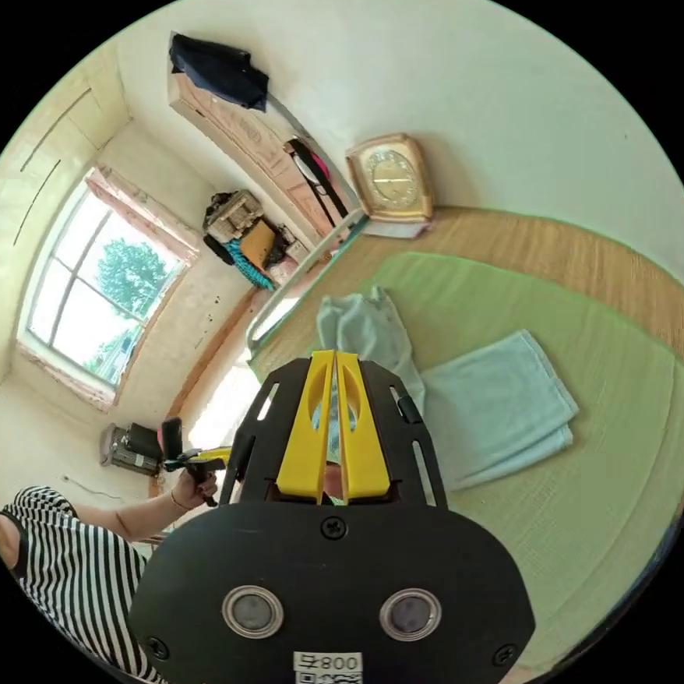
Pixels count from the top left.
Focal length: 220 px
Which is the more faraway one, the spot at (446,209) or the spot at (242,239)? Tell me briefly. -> That's the spot at (242,239).
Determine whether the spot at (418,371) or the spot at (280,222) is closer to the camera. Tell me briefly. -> I'd say the spot at (418,371).
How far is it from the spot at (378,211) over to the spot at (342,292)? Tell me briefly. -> Approximately 0.400 meters.
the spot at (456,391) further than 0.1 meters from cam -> Yes.
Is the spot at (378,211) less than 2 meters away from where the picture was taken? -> Yes.
